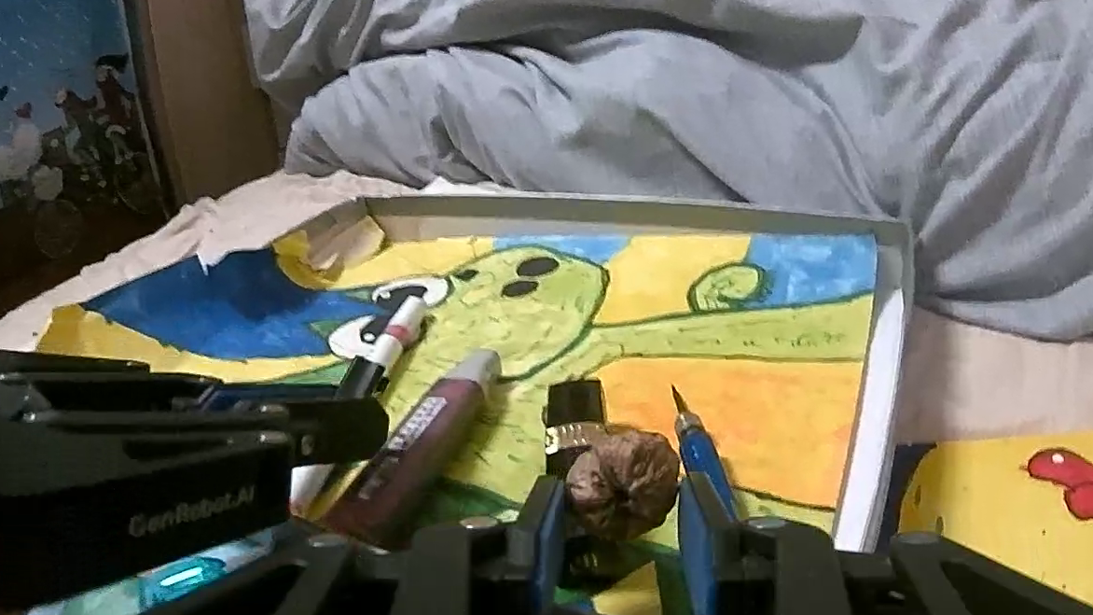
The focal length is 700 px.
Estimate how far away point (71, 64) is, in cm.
78.2
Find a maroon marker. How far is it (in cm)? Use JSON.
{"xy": [383, 499], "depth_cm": 19.8}
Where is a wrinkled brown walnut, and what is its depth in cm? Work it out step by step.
Pixel: (621, 482)
Opposite edges: (601, 438), (650, 530)
Span in the image = √((650 − 601)² + (530 − 438)²) = 104 px
Physical span ≈ 2.2 cm
Depth = focal length × physical span / span in the image = 700 × 2.2 / 104 = 14.8 cm
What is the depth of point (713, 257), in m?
0.35
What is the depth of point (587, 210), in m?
0.39
